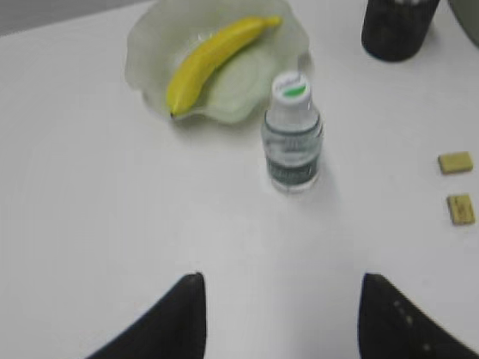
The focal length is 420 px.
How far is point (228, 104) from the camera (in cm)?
52.5
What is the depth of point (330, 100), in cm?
52.0
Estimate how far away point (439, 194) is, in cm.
46.6
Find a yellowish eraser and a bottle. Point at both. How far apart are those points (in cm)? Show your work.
Yellowish eraser: at (461, 208), depth ≈ 44.7 cm
Bottle: at (293, 124), depth ≈ 35.0 cm
Gap in the image plane ≈ 19.6 cm
Depth gap = 44.7 - 35.0 = 9.7 cm
Total distance = √(gap in the image plane² + depth gap²) = √(19.6² + 9.7²) = 21.9 cm
